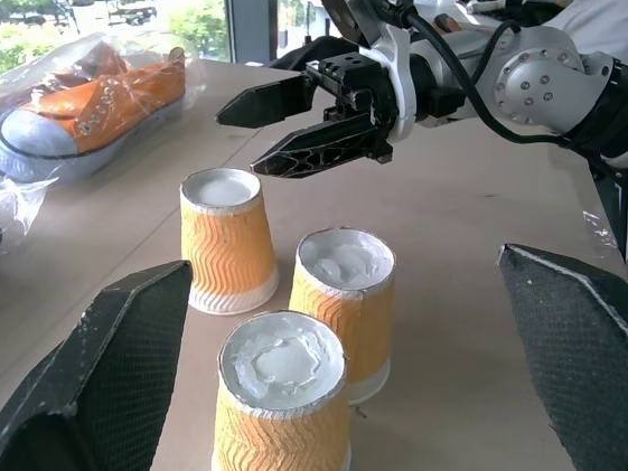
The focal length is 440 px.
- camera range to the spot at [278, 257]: 35.5 centimeters
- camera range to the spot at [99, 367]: 6.0 centimeters
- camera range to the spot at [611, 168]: 31.1 centimeters
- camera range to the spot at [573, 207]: 42.9 centimeters
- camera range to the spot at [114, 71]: 49.7 centimeters
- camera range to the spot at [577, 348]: 7.3 centimeters
